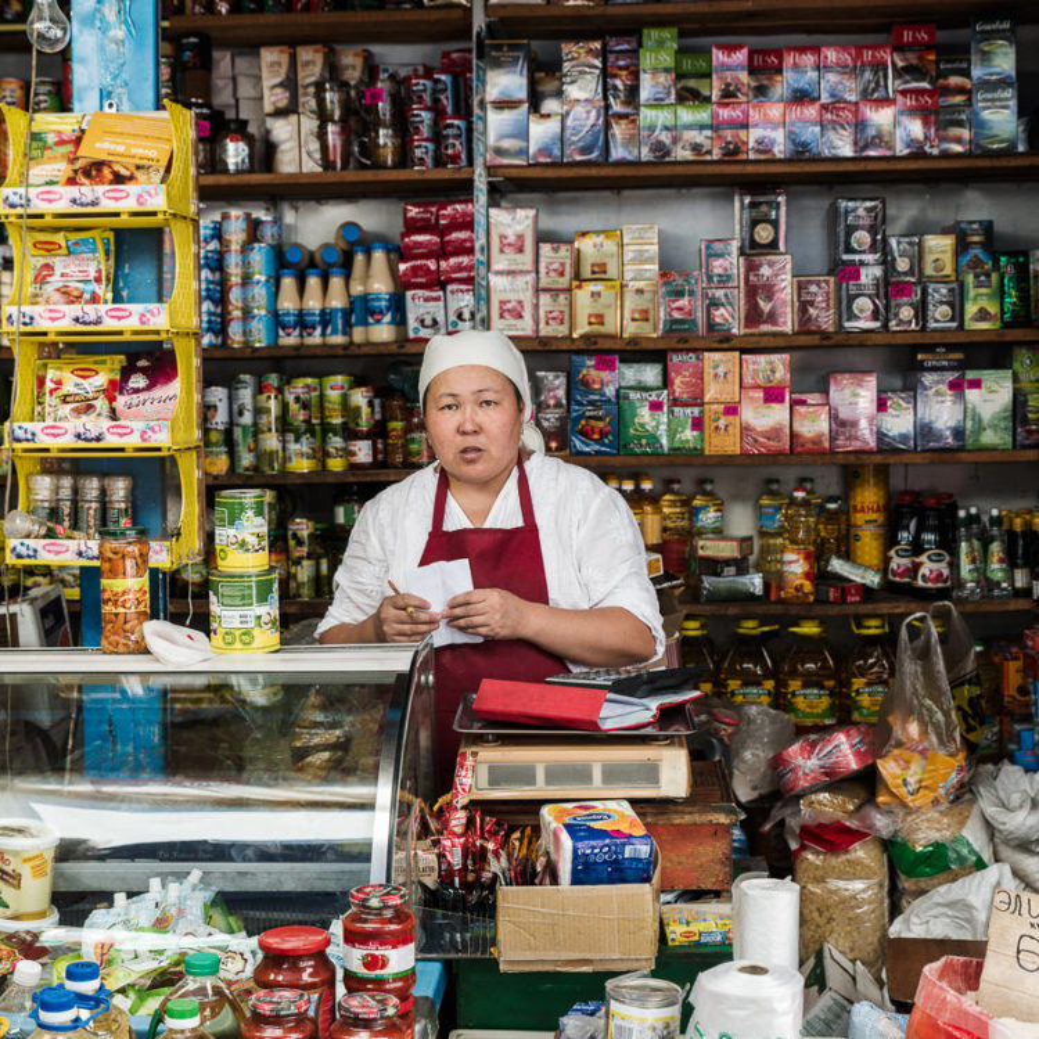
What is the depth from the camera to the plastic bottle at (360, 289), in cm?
416.8
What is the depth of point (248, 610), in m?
1.878
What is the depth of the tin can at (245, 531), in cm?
185.6
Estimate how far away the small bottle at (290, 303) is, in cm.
415.6
